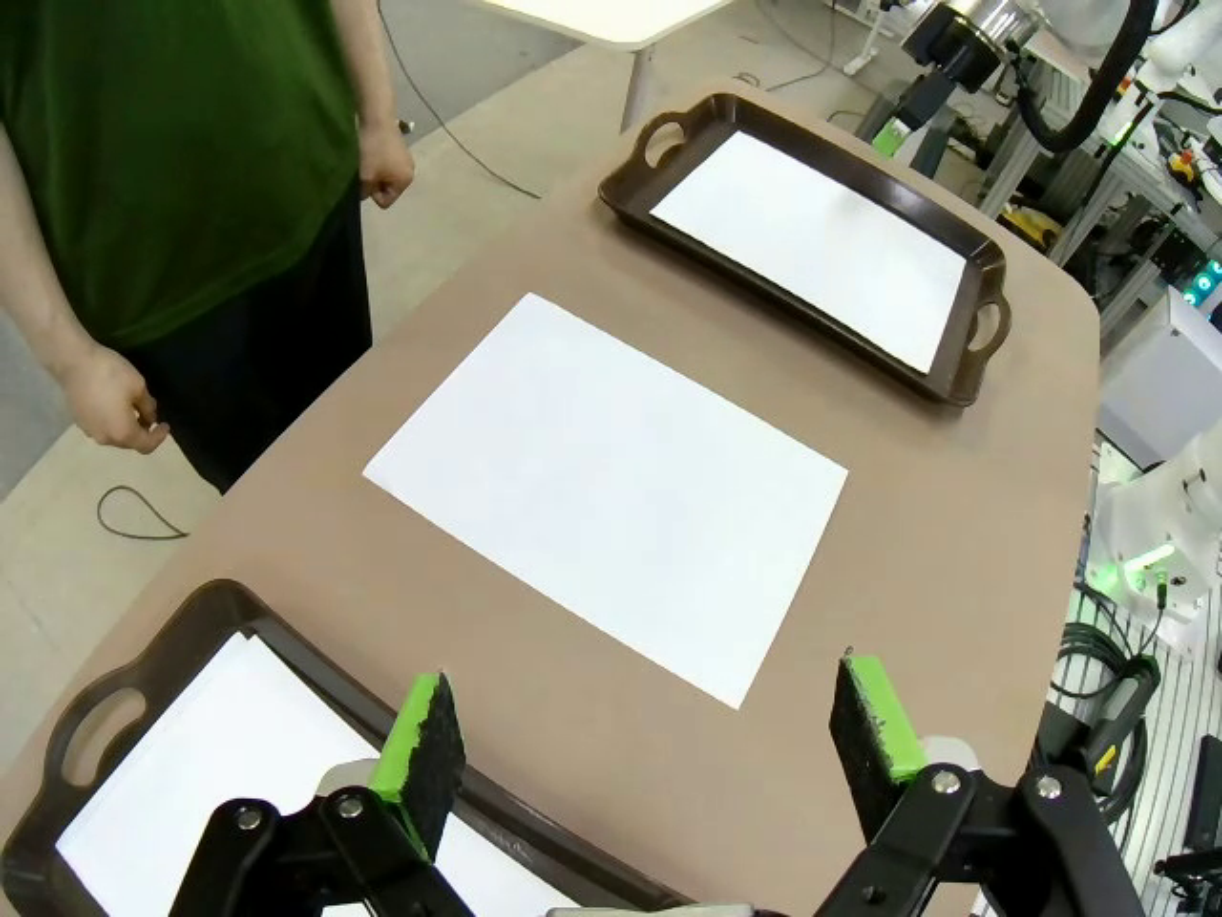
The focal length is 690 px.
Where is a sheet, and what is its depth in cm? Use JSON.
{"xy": [663, 514], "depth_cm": 47.7}
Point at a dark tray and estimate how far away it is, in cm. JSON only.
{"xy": [506, 812], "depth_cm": 35.2}
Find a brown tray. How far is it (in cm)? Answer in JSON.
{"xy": [634, 190], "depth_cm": 63.1}
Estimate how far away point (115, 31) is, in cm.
30.2
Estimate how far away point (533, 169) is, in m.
1.990
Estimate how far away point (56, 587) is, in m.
1.172
